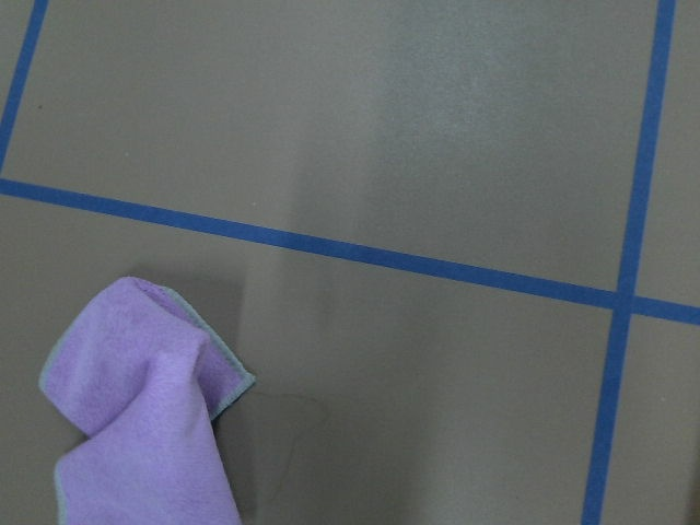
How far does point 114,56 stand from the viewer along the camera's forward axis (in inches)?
12.97

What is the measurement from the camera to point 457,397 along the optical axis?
0.937 feet

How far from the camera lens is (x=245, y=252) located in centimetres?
30.7

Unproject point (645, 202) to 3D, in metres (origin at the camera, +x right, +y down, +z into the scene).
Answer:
(0.167, -0.033, 0.286)

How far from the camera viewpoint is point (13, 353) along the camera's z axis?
1.040 ft

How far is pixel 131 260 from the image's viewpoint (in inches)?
12.36

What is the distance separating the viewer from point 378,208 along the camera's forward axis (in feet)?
0.988

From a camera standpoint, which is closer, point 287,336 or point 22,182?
point 287,336

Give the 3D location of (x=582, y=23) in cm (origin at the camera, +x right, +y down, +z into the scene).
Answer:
(13.8, -14.2, 30.1)

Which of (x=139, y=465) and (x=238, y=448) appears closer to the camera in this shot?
(x=139, y=465)

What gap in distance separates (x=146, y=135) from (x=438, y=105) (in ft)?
0.603

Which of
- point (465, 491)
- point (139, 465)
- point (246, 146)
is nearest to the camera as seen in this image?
point (139, 465)

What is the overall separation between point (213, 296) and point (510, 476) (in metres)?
0.198

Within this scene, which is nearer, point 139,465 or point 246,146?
point 139,465

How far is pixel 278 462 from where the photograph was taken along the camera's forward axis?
0.292 meters

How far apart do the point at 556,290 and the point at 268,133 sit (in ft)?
0.637

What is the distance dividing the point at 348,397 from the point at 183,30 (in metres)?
0.254

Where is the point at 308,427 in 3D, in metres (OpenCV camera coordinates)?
(-0.025, 0.096, 0.292)

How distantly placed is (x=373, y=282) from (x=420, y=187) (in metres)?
0.063

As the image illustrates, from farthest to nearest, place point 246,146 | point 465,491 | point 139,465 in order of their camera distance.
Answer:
point 246,146
point 465,491
point 139,465

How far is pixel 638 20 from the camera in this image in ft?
0.976

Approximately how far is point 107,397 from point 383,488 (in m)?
0.159

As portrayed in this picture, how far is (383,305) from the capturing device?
11.62 inches
